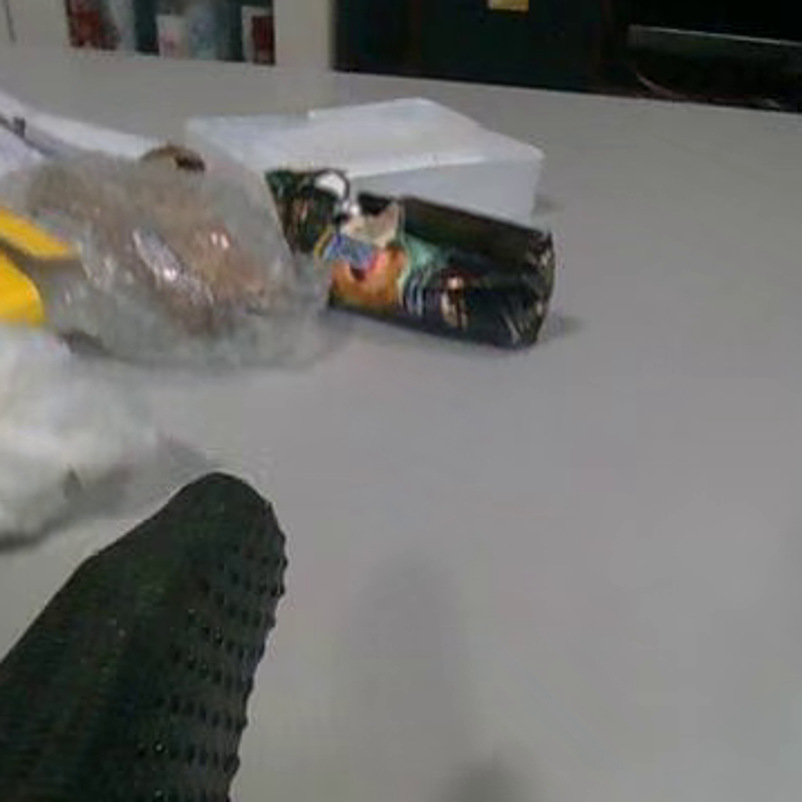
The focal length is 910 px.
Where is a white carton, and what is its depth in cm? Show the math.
Location: (415, 146)
Edge pixels: (233, 116), (538, 172)
Size in the image = √((538 - 233)² + (172 - 116)²) = 310 px
Real size ≈ 15.4 cm
Depth = focal length · real size / size in the image = 910 · 15.4 / 310 = 45.2 cm
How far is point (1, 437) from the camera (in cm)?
21.6
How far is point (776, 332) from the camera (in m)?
0.36
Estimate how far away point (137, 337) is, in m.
0.29
